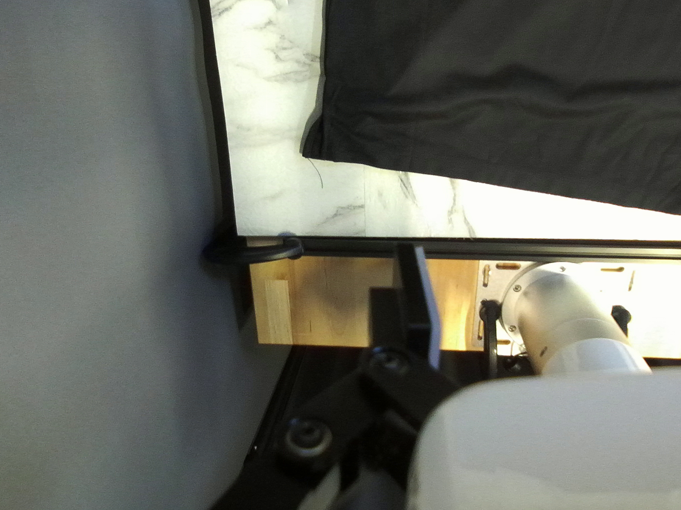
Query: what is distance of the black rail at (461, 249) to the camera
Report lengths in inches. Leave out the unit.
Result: 23.7
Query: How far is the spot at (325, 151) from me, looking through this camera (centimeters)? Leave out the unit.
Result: 58.1
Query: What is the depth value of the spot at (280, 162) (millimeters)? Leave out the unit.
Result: 596
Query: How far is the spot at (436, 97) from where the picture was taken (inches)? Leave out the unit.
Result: 21.4
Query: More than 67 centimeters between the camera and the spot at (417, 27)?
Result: Nope.
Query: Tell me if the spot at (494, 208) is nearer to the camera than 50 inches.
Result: Yep.
